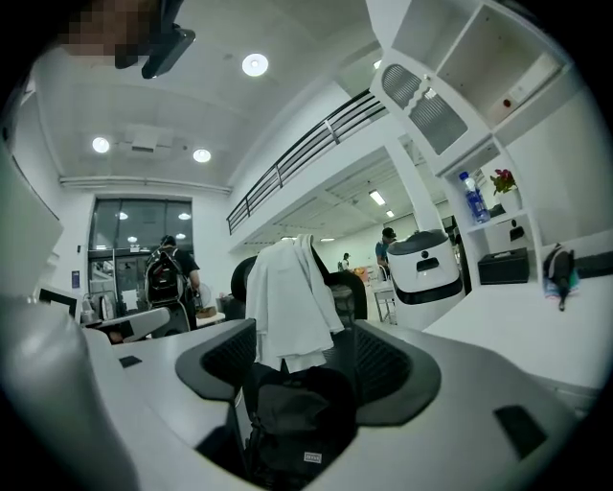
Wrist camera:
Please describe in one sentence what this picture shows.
The picture is a fisheye view of a bright, white-walled interior with a white garment draped over a dark chair, shelving on the right, a railed upper level, and a few people in the background.
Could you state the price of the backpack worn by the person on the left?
The price of the backpack cannot be determined from the photo.
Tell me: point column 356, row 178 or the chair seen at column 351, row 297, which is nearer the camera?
chair seen at column 351, row 297
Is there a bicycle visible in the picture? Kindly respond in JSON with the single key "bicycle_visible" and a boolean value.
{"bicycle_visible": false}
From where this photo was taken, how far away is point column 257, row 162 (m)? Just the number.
3.91
